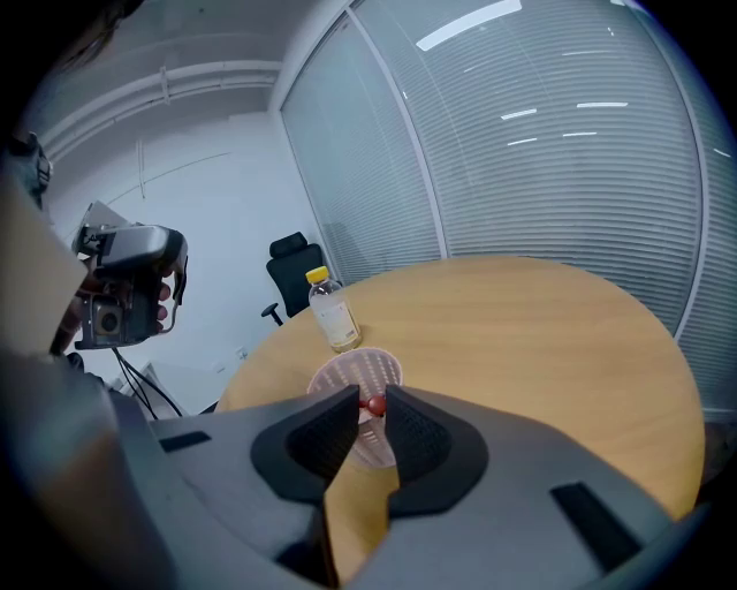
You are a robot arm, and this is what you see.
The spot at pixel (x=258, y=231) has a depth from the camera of 143.1 centimetres.
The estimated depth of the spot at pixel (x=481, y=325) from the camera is 29.6 centimetres.
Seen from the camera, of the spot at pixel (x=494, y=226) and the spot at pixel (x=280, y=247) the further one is the spot at pixel (x=280, y=247).
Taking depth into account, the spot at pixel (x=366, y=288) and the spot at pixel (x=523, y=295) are 54.0 centimetres apart.
